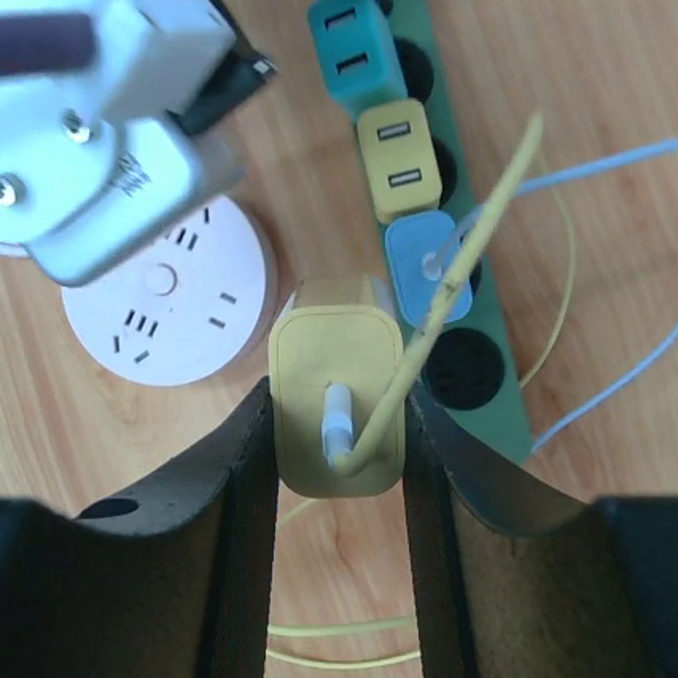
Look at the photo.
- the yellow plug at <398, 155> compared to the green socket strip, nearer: The yellow plug
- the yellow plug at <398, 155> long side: 0.041 metres
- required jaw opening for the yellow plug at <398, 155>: 0.025 metres
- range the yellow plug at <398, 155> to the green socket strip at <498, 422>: 0.127 metres
